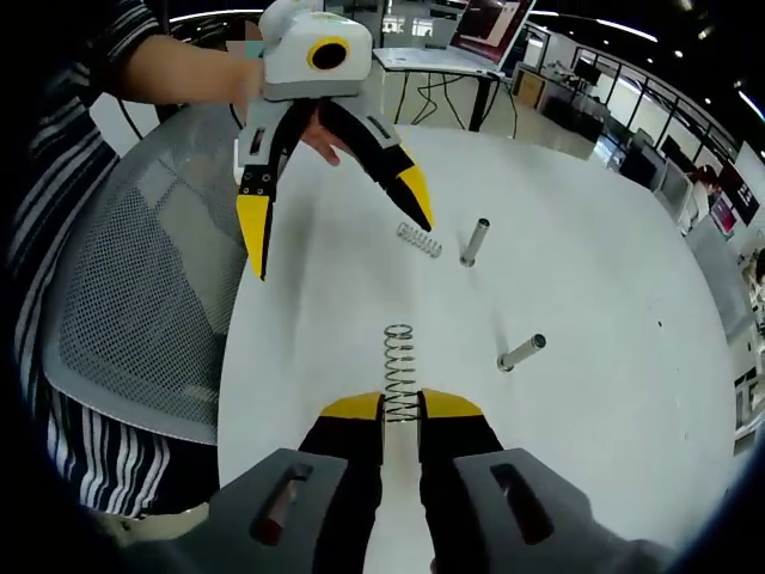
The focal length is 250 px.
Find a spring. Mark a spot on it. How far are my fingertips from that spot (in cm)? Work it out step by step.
Where the fingertips would meet: pixel (398, 399), depth ≈ 12.5 cm
Spring: pixel (418, 238), depth ≈ 26.9 cm
Forward = object depth - fingertip depth = 26.9 - 12.5 = 14.4 cm
Right of the fingertips ≈ 2.6 cm
Down from the fingertips ≈ -11.0 cm
Straight-line distance = sqrt(forward^2 + right^2 + down^2) = sqrt(14.4^2 + 2.6^2 + (-11.0)^2) = 18.3 cm
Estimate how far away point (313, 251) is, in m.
0.26
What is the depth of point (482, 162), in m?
0.39
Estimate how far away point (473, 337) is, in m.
0.21
